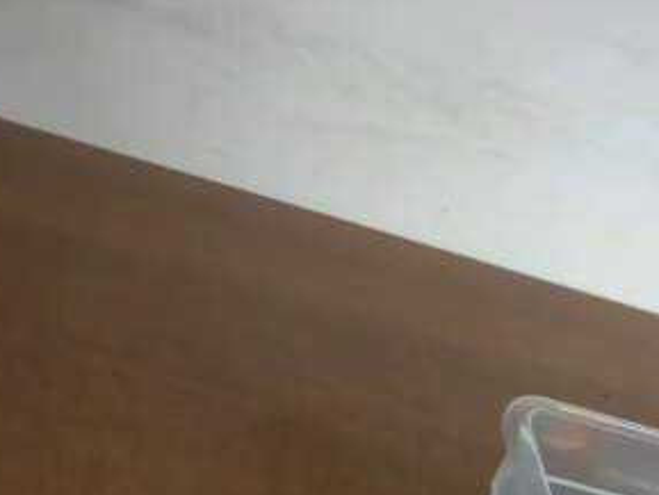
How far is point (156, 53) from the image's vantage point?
0.575 m

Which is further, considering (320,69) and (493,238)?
(493,238)

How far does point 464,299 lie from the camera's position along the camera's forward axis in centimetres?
57.1

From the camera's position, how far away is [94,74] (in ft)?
1.903

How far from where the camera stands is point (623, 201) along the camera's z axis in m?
0.629

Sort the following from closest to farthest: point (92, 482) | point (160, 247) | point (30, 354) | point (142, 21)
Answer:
1. point (92, 482)
2. point (30, 354)
3. point (160, 247)
4. point (142, 21)

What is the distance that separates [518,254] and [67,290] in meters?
0.390

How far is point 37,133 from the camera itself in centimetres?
58.8

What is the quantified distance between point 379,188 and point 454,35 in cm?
13.2

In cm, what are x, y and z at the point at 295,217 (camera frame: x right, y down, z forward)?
(-2.9, -2.3, 60.4)

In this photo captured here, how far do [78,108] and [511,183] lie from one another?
0.356m

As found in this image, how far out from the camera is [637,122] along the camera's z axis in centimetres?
59.9

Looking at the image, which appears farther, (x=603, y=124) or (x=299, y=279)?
(x=603, y=124)

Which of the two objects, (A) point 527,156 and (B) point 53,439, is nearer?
(B) point 53,439

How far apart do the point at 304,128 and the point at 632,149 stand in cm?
26.4

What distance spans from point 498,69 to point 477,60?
18mm

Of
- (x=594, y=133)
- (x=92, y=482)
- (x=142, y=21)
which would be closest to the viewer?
(x=92, y=482)

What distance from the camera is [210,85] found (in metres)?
0.586

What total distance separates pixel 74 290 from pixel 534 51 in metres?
0.382

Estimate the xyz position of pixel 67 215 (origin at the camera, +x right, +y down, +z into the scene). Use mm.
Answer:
(-176, -21, 490)

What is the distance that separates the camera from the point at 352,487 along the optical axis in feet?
1.146

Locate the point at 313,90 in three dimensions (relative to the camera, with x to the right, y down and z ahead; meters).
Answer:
(-0.013, -0.122, 0.588)

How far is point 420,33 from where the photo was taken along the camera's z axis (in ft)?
1.873
